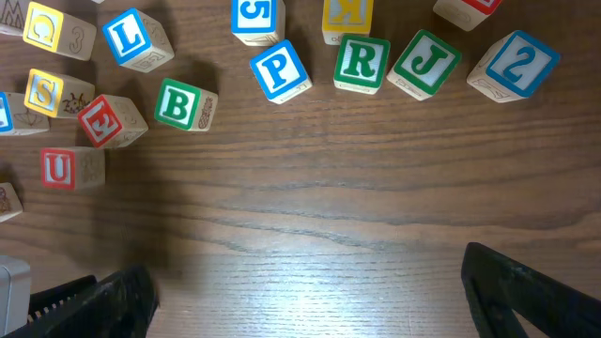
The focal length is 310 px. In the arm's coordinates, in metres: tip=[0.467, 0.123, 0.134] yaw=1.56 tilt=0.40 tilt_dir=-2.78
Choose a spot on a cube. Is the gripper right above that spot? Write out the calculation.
Cube: at (428, 60)
Spot straight below the gripper: (326, 203)
Gap right in the picture ≈ 0.062 m
Gap up in the picture ≈ 0.094 m
Picture right, in the arm's axes = (cos(yaw), sin(yaw)) = (cos(1.56), sin(1.56)) = (0.011, 1.000)
Picture up, in the arm's axes = (-sin(yaw), cos(yaw)) = (-1.000, 0.011)
Move = gap right · picture right + gap up · picture up = 0.062 · (0.011, 1.000) + 0.094 · (-1.000, 0.011) = (-0.093, 0.063) m
New position = tip + move = (0.467, 0.123) + (-0.093, 0.063) = (0.374, 0.186) m
Length of the move = √((-0.093)² + 0.063²) = 0.112 m
Lined up (within 0.02 m)? 0.112 ≥ 0.02, so no
